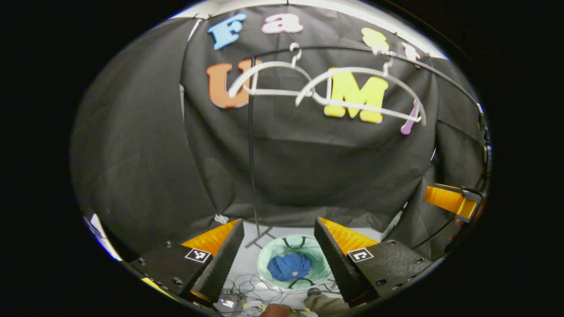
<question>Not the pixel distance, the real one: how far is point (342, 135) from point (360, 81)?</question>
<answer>0.32 m</answer>
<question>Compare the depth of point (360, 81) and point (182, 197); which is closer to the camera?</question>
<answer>point (360, 81)</answer>
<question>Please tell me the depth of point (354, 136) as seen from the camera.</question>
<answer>0.63 m</answer>
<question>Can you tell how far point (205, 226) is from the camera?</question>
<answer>0.97 m</answer>
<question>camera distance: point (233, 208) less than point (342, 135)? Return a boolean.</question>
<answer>false</answer>
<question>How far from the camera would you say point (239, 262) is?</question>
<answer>0.78 m</answer>
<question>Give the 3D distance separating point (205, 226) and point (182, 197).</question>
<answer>0.45 m</answer>
